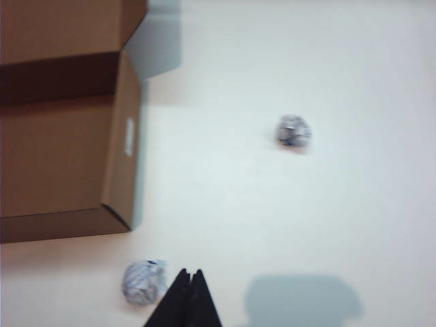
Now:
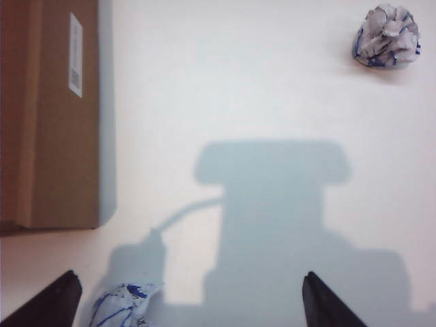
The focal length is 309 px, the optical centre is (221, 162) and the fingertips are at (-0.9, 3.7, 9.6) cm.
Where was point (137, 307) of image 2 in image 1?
[152, 267]
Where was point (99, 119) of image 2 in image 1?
[137, 172]
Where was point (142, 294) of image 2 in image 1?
[155, 263]
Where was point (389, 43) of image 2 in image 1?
[290, 131]
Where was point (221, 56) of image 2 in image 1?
[205, 139]
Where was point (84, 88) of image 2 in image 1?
[132, 152]
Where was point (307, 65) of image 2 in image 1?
[252, 144]
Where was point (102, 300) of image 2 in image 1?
[133, 264]
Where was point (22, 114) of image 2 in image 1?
[107, 158]
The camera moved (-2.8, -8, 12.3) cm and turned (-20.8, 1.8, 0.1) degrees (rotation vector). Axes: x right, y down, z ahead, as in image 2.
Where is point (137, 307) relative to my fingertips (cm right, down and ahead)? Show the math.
In image 1: (152, 267)
Lens distortion: small
Corrected for the turn = (152, 267) rotated by (20.8, -1.8, -0.1) degrees = (146, 151)
Parallax in y = 151 − 307 = -156 px
Pixels from centre = 151 − 162 = -11 px
Depth = (focal length × move down − pixels from centre × move ahead) / parallax = (309 × (-8) − (-11) × 12.3) / (-156) = (-2472 − (-135.3)) / (-156) = -2336.7 / (-156) = 15.0 cm
Right of the camera = (x − centre x) × depth / focal length = (137 − 221) × 15.0 / 309 = -4.1 cm
Down from the camera = (y − centre y) × depth / focal length = (307 − 162) × 15.0 / 309 = 7.0 cm
From the fingertips = (right, down, depth) − fingertips = (-4.1, 7.0, 15.0) − (-0.9, 3.7, 9.6) = (-3.2, 3.3, 5.4) cm
Between the fingers? no
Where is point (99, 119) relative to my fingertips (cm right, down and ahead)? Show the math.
In image 1: (137, 172)
Lens distortion: small
Corrected for the turn = (137, 172) rotated by (20.8, -1.8, -0.1) degrees = (121, 56)
Parallax in y = 56 − 119 = -63 px
Pixels from centre = 56 − 162 = -106 px
Depth = (focal length × move down − pixels from centre × move ahead) / parallax = (309 × (-8) − (-106) × 12.3) / (-63) = (-2472 − (-1303.8)) / (-63) = -1168.2 / (-63) = 18.5 cm
Right of the camera = (x − centre x) × depth / focal length = (99 − 221) × 18.5 / 309 = -7.3 cm
Down from the camera = (y − centre y) × depth / focal length = (119 − 162) × 18.5 / 309 = -2.6 cm
From the fingertips = (right, down, depth) − fingertips = (-7.3, -2.6, 18.5) − (-0.9, 3.7, 9.6) = (-6.4, -6.3, 8.9) cm
Between the fingers? no
